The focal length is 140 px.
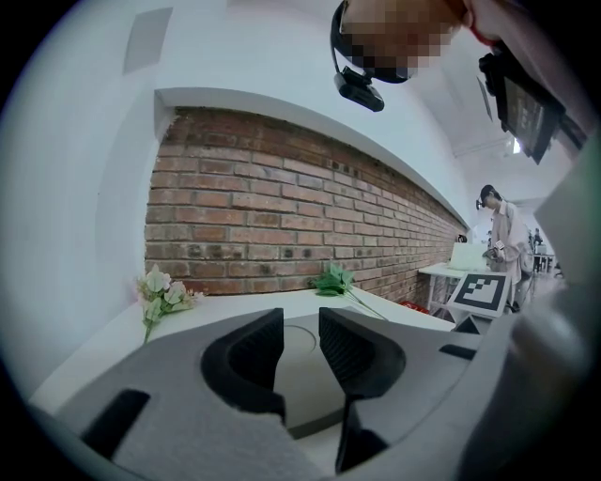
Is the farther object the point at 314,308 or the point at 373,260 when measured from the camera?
the point at 373,260

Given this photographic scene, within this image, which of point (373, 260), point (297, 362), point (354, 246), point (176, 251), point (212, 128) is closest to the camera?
point (297, 362)

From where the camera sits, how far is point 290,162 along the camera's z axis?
530 millimetres

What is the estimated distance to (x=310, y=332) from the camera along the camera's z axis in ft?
0.700

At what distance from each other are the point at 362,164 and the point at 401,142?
1.065ft

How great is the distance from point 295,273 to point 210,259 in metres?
0.305

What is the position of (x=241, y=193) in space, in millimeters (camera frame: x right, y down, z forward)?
(-208, -157, 454)

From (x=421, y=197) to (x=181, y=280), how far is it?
1701mm

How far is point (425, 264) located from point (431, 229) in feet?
1.228

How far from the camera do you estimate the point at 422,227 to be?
3.379 ft

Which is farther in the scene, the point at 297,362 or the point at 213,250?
the point at 213,250

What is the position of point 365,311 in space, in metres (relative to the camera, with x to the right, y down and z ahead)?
(0.186, 0.211, 0.367)

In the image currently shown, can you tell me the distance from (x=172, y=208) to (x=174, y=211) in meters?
0.015

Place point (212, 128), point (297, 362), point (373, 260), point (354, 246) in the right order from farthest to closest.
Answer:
point (373, 260), point (354, 246), point (212, 128), point (297, 362)

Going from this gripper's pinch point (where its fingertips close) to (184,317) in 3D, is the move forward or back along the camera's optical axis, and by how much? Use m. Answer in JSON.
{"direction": "forward", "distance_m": 0.150}

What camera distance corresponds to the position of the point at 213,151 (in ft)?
1.335

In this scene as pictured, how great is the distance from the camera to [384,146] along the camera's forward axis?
1.870ft

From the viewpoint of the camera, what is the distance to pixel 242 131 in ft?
1.462

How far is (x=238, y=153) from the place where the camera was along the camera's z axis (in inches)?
17.48

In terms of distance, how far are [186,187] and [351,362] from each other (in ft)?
1.870

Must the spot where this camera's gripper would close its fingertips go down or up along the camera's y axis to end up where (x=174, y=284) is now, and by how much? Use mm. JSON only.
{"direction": "down", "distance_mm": 64}

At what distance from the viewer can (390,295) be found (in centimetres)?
81.0

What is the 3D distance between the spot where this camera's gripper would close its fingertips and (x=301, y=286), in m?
0.456

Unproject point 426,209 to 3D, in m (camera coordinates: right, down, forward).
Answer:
(1.210, -0.296, 1.095)

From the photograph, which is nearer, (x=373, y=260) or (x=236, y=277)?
(x=236, y=277)

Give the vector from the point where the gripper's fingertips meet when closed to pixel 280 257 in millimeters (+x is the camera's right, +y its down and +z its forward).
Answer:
(-88, 14, 401)

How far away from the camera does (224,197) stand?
1.414 feet
